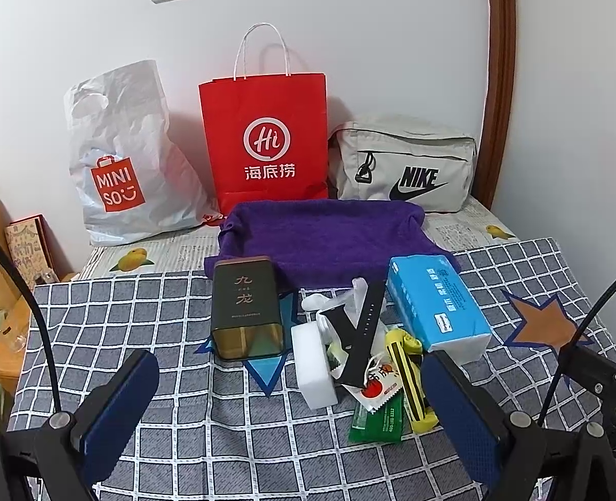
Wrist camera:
Comparing how far the green packet seen at column 375, row 419 and the blue tissue pack seen at column 437, row 307 are from the camera, the nearer is the green packet.
The distance of the yellow pouch seen at column 409, row 378 from the blue tissue pack seen at column 437, row 307 is about 4.3in.
The camera depth at the black strap seen at column 360, row 332 is 12.5in.
In this image, the depth of the purple towel seen at column 327, row 235 is roughly 22.0in.
The photo places the red paper bag seen at column 266, row 143 at a depth of 21.7in.
In camera coordinates, the checked tablecloth seen at column 245, row 460 has a depth of 9.4in.
The 3D distance between the black strap seen at column 360, row 332 and the red paper bag seen at column 266, row 143 comes to 15.3in.
The Euclidean distance from the dark tea tin seen at column 245, row 312 to the white sponge block seen at column 314, row 371 measures 4.0in.
